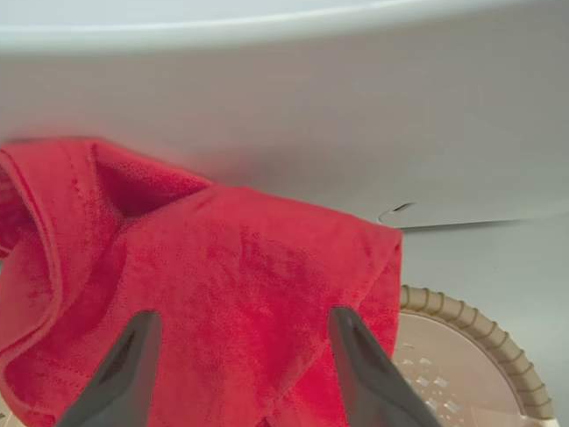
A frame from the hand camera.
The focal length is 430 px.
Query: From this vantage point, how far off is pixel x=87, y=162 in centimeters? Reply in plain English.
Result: About 10.9 cm from the camera.
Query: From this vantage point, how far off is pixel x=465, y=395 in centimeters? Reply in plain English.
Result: About 19.3 cm from the camera.
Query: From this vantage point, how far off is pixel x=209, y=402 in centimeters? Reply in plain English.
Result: About 13.7 cm from the camera.
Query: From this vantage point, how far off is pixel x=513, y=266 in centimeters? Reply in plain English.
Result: About 38.7 cm from the camera.
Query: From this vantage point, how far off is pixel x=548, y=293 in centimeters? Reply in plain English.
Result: About 39.6 cm from the camera.
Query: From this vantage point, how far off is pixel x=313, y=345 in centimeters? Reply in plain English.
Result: About 13.0 cm from the camera.
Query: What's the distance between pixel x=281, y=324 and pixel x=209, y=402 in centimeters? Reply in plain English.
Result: 3.9 cm
